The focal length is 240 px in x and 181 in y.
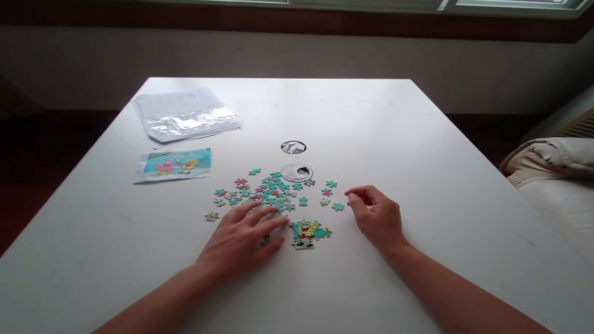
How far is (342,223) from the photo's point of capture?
1.348 feet

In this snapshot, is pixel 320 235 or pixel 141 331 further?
pixel 320 235

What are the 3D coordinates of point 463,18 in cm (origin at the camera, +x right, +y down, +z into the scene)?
(89.4, -104.5, 133.0)

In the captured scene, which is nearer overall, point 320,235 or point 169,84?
point 320,235

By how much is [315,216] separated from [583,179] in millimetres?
1378

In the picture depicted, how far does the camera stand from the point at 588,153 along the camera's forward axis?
3.259 ft

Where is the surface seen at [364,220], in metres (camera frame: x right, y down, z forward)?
(0.102, 0.108, 0.352)

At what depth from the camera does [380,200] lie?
1.182ft

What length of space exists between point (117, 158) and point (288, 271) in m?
0.485

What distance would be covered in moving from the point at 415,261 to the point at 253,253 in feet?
0.728

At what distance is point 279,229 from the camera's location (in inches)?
15.83

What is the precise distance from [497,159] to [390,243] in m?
2.644

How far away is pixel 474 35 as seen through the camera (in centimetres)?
147.1

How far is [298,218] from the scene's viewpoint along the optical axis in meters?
0.418

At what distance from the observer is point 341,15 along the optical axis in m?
1.318

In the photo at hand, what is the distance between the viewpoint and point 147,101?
71.3cm

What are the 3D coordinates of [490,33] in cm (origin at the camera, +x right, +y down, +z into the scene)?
(112.8, -102.1, 144.1)

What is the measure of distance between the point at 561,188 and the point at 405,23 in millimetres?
1343

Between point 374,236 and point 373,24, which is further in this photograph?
point 373,24

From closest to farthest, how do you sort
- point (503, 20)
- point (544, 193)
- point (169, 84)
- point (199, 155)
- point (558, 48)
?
point (199, 155), point (169, 84), point (544, 193), point (503, 20), point (558, 48)

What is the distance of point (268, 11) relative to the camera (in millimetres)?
1301

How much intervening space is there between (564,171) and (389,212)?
128.9 centimetres

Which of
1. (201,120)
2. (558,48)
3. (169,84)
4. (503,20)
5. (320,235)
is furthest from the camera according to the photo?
(558,48)
